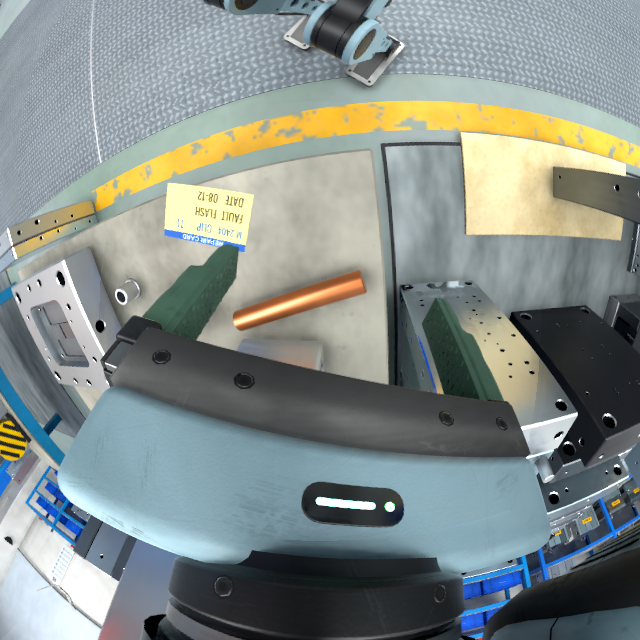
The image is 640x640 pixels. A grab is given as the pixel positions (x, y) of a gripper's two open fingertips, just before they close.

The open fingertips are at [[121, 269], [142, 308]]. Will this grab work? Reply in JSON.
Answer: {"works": true}

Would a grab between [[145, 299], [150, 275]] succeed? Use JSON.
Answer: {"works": false, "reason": "misses"}

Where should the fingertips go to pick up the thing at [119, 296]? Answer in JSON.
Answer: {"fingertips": [[126, 275], [136, 302]]}

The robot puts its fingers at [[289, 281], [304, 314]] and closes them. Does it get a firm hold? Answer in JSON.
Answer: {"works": true}

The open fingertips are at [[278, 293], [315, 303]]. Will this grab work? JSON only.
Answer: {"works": false, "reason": "too_narrow"}

